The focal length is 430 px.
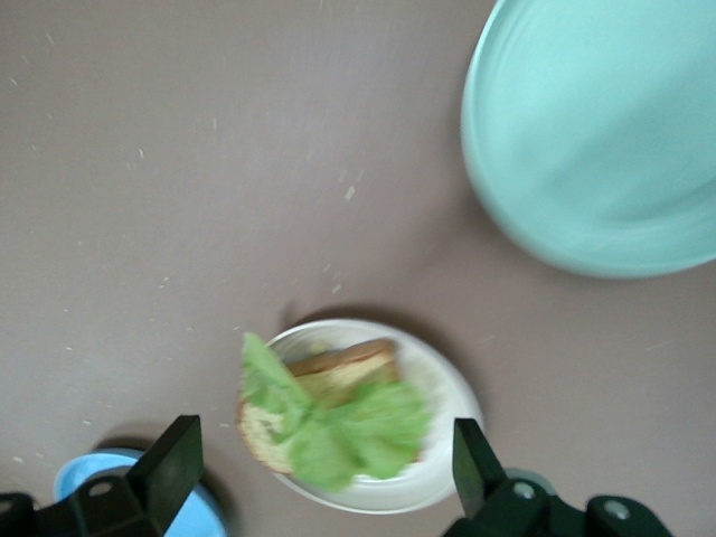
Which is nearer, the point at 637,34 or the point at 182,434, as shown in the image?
the point at 182,434

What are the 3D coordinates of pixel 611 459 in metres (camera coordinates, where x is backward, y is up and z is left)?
(-0.351, -0.155, -0.205)

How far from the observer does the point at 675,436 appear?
0.332 m

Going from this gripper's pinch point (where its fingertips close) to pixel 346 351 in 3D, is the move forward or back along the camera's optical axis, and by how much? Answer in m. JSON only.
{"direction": "forward", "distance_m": 0.180}

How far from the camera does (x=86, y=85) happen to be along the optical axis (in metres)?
0.319

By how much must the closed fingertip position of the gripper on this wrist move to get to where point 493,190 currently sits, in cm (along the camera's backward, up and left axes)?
(-10.3, 10.9, -9.3)

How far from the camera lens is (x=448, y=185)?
0.293 metres

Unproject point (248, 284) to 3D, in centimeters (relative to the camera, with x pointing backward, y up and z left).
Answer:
(-35.9, -1.2, 9.3)

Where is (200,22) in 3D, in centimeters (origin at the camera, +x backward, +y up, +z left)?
(-28.6, 16.5, 10.7)

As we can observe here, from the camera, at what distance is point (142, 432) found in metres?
0.457

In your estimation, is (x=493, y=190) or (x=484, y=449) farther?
(x=493, y=190)

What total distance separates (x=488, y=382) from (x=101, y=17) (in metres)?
0.391

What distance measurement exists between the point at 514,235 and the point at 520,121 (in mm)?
74

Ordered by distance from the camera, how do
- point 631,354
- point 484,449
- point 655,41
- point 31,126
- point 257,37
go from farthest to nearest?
point 31,126
point 631,354
point 257,37
point 655,41
point 484,449

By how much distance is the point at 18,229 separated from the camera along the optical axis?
386 mm

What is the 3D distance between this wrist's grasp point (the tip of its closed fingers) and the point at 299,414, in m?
0.198

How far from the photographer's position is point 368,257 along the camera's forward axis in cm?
32.7

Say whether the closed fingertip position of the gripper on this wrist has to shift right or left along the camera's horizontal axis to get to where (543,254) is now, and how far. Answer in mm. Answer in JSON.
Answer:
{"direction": "right", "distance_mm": 127}

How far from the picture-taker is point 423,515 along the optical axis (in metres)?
0.419

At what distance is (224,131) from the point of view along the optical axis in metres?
0.312

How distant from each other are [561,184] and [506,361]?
14.2 centimetres

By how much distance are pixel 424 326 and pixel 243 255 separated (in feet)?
0.509

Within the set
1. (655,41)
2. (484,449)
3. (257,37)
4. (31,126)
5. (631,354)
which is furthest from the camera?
(31,126)

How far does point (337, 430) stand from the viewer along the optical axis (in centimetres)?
34.9

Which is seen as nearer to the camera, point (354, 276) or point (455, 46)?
point (455, 46)

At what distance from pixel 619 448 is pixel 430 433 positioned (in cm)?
15.1

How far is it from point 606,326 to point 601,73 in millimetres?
170
